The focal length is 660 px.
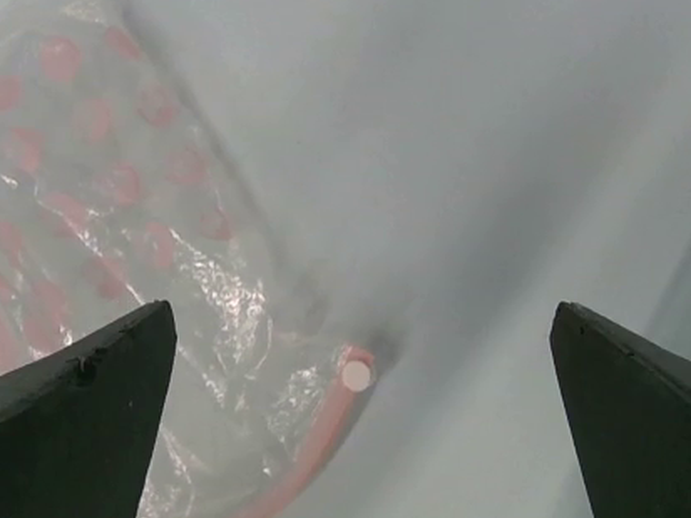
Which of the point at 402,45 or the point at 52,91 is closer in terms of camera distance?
the point at 402,45

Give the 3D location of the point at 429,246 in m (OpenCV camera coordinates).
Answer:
(0.047, -0.007, 0.366)

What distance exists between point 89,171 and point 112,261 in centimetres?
5.9

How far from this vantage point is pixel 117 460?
4.67 inches

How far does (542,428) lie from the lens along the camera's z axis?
0.353m

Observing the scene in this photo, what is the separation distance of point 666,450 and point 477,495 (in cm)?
28.8

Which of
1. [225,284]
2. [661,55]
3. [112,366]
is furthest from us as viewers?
[225,284]

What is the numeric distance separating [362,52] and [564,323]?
0.888 feet

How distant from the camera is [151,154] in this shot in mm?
404

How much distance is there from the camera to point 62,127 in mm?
418

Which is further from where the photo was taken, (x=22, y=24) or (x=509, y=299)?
(x=22, y=24)

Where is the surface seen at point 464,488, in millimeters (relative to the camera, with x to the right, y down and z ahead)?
(66, 127, 363)

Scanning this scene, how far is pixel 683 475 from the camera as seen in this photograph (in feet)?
0.289

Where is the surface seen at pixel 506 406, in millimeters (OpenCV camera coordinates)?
(88, 81, 357)

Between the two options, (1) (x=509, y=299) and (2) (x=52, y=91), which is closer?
(1) (x=509, y=299)

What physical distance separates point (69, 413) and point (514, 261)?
290mm

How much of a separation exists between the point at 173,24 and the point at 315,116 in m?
0.110

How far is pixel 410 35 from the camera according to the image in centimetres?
36.8

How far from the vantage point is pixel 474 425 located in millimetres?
361

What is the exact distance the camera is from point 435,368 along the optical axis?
1.200 feet

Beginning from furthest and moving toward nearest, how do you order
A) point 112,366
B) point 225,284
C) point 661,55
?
point 225,284 > point 661,55 > point 112,366

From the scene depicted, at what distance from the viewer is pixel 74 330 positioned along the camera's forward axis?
416 millimetres

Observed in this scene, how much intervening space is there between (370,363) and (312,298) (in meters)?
0.050
